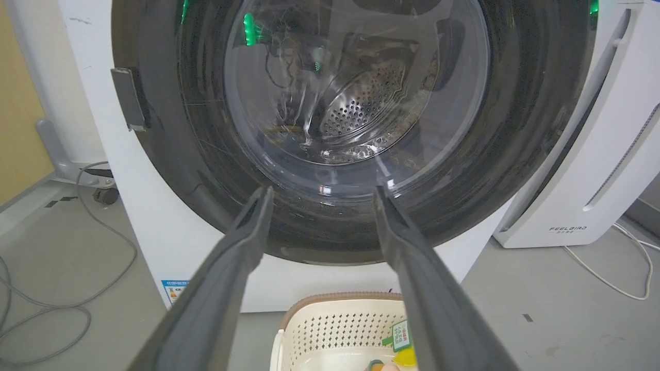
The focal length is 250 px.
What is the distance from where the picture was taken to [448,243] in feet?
1.499

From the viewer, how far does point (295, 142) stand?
1.200 ft

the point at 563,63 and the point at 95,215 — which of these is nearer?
the point at 563,63

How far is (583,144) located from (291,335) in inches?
30.06

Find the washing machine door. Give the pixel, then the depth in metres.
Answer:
(169,155), 0.283 metres

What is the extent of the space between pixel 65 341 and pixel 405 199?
27.15 inches

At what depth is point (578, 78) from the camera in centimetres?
25.9

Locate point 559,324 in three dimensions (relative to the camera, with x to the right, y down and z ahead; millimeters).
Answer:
(577, 359, 582)

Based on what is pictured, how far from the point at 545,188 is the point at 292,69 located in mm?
738

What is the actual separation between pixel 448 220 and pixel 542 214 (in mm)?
546

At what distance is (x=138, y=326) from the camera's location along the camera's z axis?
1.638ft

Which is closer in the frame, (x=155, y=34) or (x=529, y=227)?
(x=155, y=34)

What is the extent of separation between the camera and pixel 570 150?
1.938 feet

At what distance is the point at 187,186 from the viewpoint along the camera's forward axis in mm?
305

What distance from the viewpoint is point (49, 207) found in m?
0.762

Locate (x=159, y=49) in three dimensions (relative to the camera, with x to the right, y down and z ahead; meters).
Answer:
(-0.158, -0.124, 0.234)

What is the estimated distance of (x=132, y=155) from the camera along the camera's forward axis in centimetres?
30.7

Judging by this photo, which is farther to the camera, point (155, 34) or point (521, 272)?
point (521, 272)
